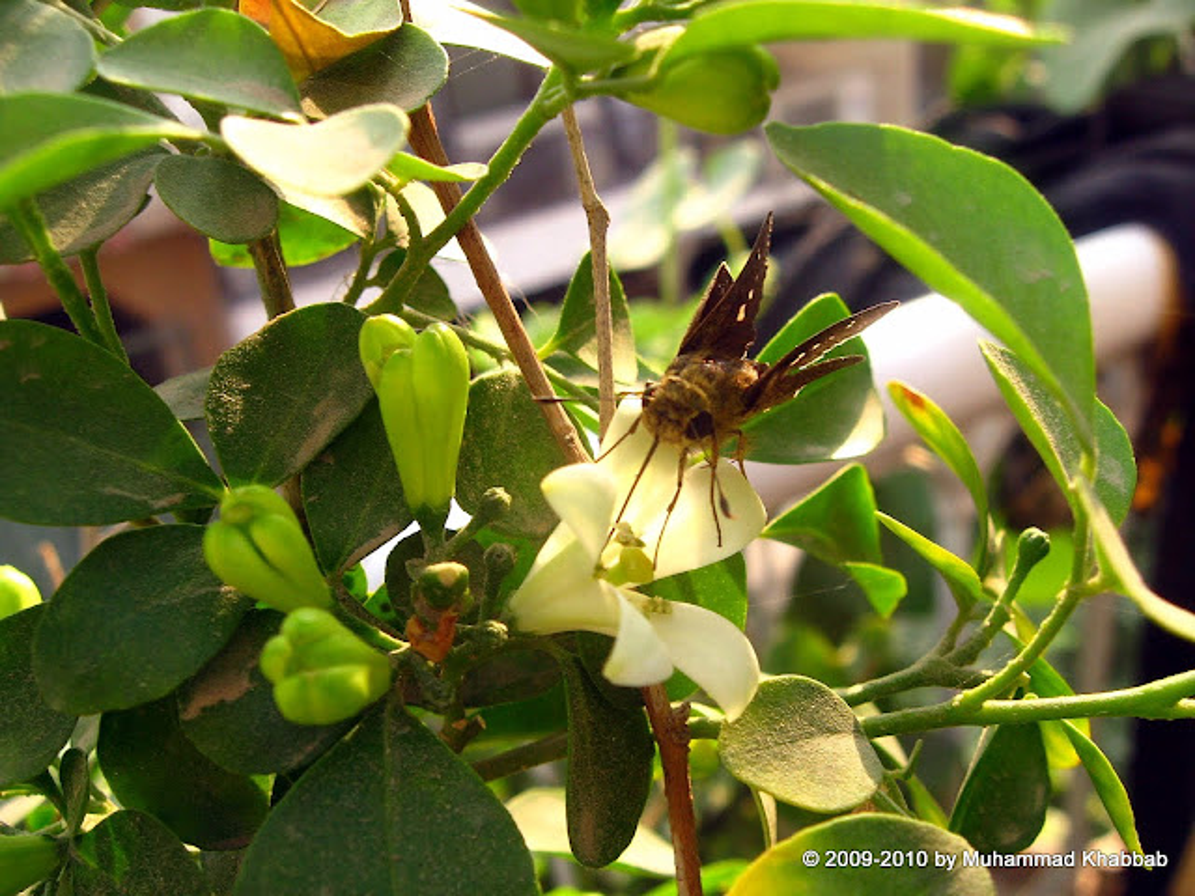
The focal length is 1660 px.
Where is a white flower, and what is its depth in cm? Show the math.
Position in the image: (641, 557)
Endpoints: (618, 407), (727, 714)
Apparent size = sqrt((727 - 618)**2 + (714 - 407)**2) = 326 px
True size ~ 3.3 cm
Distance = focal length * true size / apparent size = 1660 * 3.3 / 326 = 16.8 cm
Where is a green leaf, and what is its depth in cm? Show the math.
Position in the image: (960, 239)
Endpoints: (773, 124), (1095, 392)
Apparent size = sqrt((1095 - 773)**2 + (392 - 124)**2) = 419 px
True size ~ 3.8 cm
Distance = focal length * true size / apparent size = 1660 * 3.8 / 419 = 15.1 cm
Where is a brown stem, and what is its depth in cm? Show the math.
Position in the image: (497, 292)
Endpoints: (415, 112), (576, 460)
Apparent size = sqrt((576 - 415)**2 + (460 - 112)**2) = 383 px
True size ~ 4.2 cm
Distance = focal length * true size / apparent size = 1660 * 4.2 / 383 = 18.2 cm
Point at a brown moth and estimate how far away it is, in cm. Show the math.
Position in the image: (731, 376)
Endpoints: (630, 499), (880, 305)
Apparent size = sqrt((880 - 630)**2 + (499 - 305)**2) = 316 px
True size ~ 3.5 cm
Distance = focal length * true size / apparent size = 1660 * 3.5 / 316 = 18.4 cm
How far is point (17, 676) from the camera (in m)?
0.17
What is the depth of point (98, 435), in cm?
16.7
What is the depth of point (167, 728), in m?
0.18
